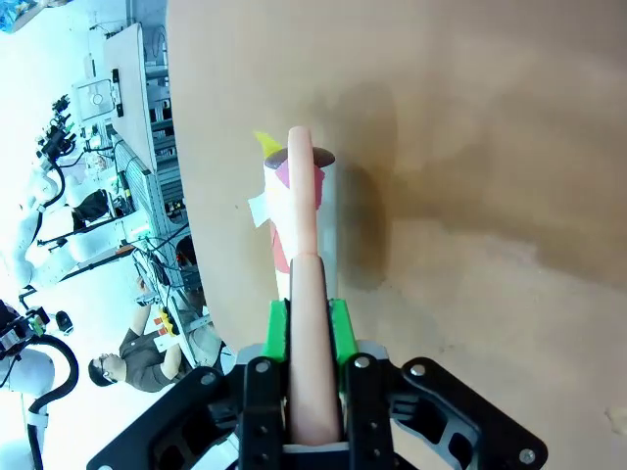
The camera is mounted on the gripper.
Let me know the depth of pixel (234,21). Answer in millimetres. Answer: The camera is 280 mm from pixel (234,21).
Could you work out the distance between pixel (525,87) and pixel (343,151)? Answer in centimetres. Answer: About 12.8 cm, straight-line.
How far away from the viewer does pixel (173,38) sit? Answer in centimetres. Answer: Roughly 40.0 cm.
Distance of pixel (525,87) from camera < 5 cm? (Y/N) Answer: N
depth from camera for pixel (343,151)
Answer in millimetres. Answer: It's about 230 mm away.
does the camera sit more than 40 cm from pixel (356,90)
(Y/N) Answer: N
